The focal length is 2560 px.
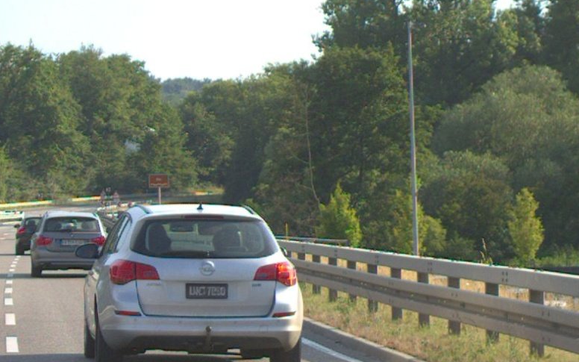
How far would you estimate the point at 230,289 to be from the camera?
811 inches

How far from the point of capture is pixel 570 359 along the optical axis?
21.9m

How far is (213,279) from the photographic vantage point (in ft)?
67.6

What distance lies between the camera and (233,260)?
2069cm

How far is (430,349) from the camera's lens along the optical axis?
979 inches

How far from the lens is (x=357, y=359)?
84.0ft
